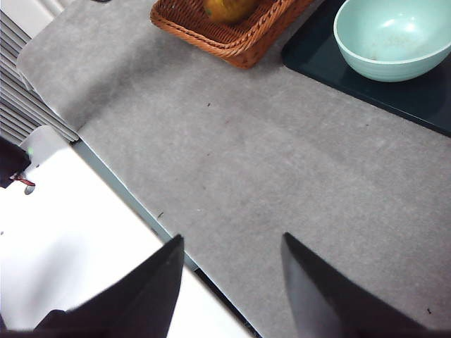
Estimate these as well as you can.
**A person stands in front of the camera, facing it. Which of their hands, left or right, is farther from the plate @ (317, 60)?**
right

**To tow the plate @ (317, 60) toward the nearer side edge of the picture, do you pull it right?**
yes

